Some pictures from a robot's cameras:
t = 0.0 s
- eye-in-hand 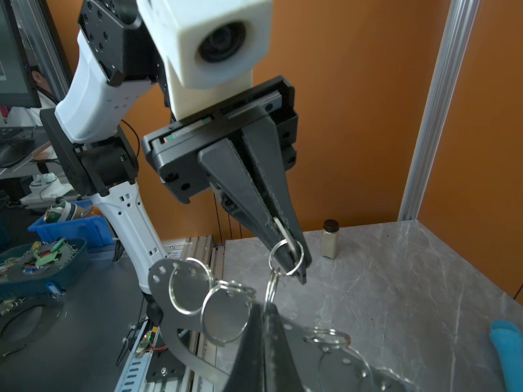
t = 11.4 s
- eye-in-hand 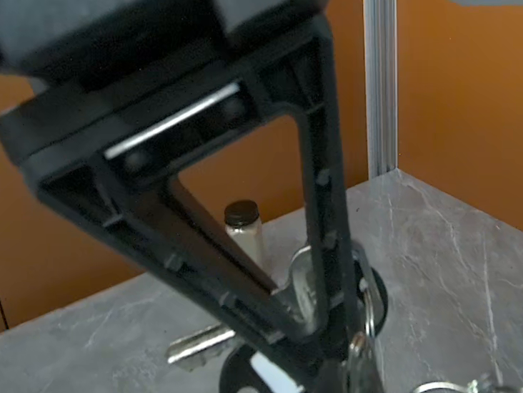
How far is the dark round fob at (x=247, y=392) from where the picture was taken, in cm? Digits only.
13.3
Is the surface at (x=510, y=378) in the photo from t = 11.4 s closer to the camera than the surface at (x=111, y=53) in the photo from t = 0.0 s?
No
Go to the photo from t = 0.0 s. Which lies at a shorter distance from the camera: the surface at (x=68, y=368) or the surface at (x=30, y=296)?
surface at (x=68, y=368)
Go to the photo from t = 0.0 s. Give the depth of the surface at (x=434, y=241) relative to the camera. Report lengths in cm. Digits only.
70.5
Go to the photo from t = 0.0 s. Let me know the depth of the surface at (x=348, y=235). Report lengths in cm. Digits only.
75.3
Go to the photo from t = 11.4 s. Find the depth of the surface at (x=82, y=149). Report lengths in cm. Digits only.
9.9
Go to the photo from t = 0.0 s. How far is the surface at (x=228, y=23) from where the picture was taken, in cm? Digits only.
6.6
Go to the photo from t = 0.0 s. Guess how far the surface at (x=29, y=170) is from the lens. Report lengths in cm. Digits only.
56.4
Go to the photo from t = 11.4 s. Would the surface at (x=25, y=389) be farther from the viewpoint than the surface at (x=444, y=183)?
No
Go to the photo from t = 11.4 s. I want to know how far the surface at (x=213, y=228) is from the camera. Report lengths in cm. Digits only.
13.5
